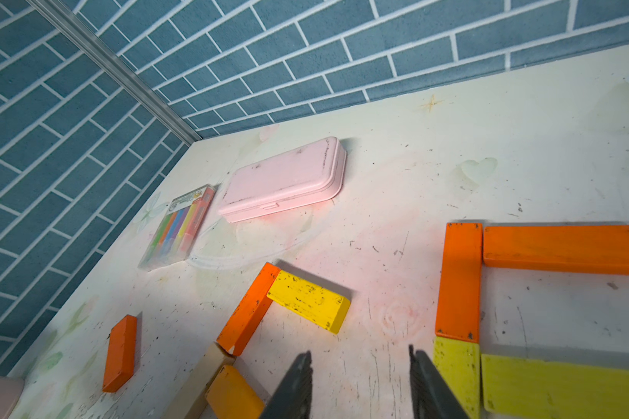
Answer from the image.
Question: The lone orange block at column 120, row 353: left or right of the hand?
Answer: left

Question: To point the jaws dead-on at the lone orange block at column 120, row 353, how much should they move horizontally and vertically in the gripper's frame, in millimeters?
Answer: left 299, down 206

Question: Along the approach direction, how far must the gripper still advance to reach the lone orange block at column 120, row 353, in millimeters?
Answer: 156

